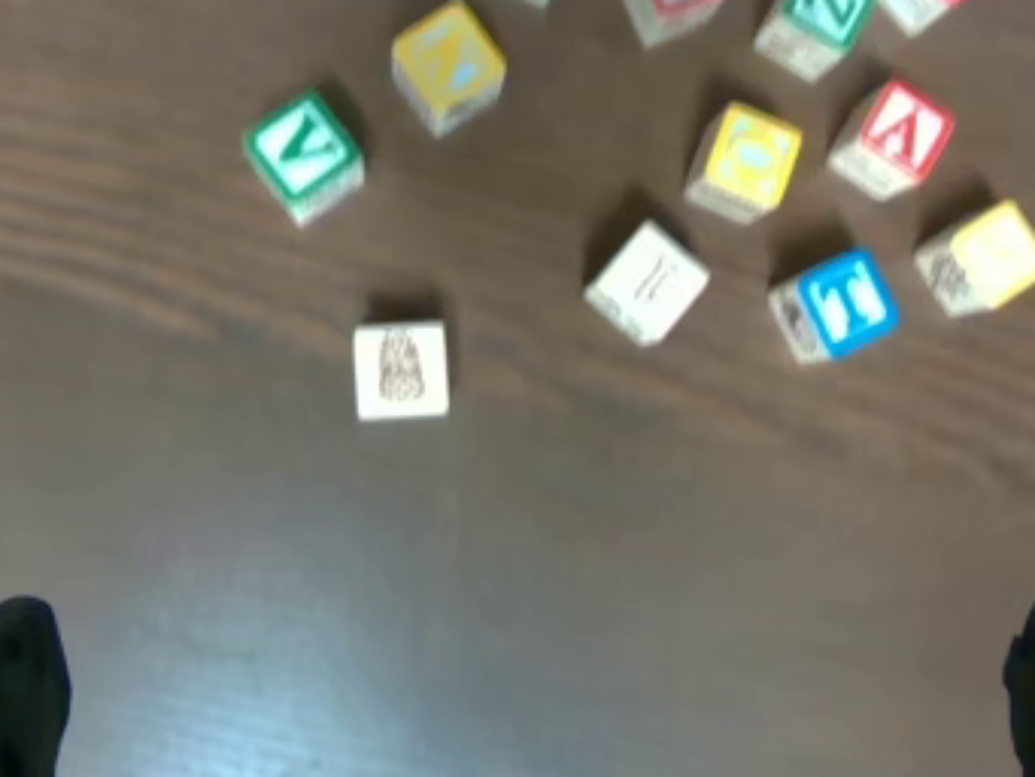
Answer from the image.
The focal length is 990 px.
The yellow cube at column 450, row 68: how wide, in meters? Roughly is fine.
0.04 meters.
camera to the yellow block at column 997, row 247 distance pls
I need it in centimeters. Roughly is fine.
36 centimeters.
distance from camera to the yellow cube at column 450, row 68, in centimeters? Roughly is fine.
35 centimeters.
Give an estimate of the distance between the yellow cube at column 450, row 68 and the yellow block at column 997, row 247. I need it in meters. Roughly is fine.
0.21 meters.
